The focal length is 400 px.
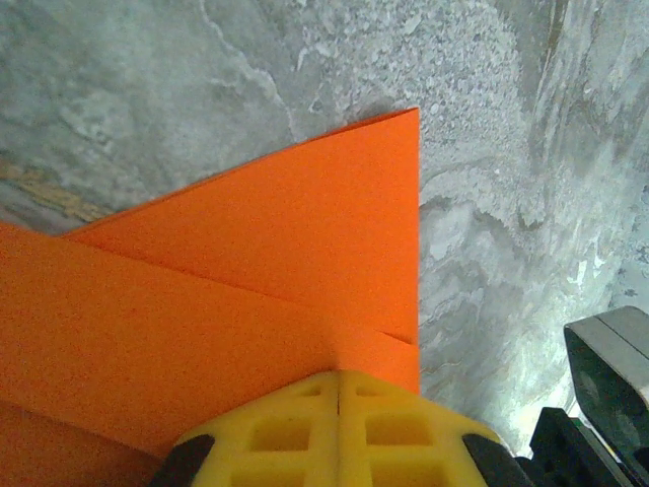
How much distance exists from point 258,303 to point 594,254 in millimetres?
336

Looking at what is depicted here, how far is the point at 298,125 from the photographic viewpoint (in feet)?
0.218

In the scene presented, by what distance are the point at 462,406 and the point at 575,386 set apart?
0.154ft

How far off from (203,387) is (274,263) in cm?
2.4

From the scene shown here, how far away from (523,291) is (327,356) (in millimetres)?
144

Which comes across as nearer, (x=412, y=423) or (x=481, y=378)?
(x=412, y=423)

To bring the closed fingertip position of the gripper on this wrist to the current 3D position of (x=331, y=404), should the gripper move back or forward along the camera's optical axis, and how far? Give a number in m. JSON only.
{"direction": "back", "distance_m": 0.019}

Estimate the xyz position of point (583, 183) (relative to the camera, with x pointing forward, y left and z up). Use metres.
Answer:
(0.224, -0.145, 0.035)

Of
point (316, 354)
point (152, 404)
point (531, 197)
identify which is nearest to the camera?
point (152, 404)

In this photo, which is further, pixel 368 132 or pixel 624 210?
pixel 624 210

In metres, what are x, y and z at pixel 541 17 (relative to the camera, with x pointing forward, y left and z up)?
(0.124, -0.067, 0.071)

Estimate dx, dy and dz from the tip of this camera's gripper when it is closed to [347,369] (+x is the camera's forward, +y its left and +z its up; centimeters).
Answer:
(0.0, -0.3, 0.6)

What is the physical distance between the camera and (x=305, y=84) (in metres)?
0.065

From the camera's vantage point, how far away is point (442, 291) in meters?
0.125

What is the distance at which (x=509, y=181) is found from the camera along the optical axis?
142mm

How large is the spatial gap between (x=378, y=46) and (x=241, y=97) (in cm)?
3.3

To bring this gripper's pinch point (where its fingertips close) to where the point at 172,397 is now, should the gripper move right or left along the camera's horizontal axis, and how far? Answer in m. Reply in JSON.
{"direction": "left", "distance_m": 0.026}

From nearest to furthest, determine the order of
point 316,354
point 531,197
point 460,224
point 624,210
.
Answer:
point 316,354 → point 460,224 → point 531,197 → point 624,210

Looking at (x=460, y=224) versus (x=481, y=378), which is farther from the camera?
(x=481, y=378)

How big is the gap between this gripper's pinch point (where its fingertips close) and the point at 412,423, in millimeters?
27

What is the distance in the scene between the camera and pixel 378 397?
7.6 cm

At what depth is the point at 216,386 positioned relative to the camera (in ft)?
0.222

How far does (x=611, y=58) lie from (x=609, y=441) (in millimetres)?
180

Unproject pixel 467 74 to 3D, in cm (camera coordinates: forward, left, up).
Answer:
(10.2, -3.6, 4.4)

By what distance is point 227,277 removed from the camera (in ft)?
0.210

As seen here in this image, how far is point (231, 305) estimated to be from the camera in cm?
6.5

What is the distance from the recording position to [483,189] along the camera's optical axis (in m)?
0.127
